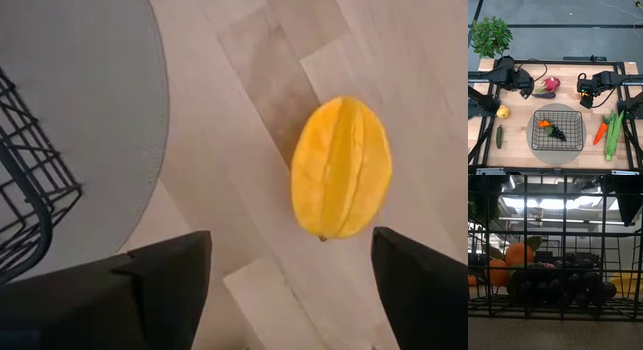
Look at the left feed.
In the photo, the ribbed yellow starfruit at (342, 168) is found to the right of the gripper.
Along the tool axis, the ribbed yellow starfruit at (342, 168) sits beyond the tool tip by 0.13 m.
